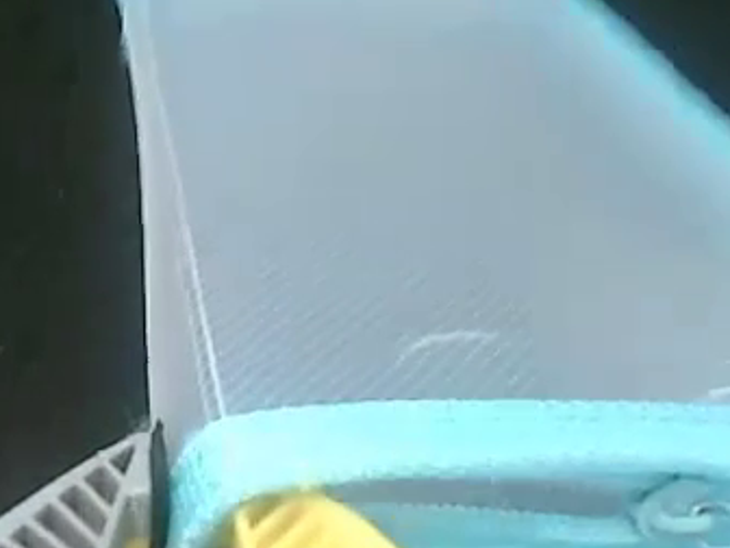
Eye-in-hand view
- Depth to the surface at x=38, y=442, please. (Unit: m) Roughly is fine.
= 0.27
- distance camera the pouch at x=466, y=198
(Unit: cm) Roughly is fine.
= 21
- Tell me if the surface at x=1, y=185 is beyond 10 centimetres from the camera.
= yes
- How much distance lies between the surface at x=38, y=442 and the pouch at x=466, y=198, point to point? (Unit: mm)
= 145
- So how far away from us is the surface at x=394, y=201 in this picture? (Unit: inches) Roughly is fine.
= 8
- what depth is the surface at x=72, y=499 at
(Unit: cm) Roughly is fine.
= 11
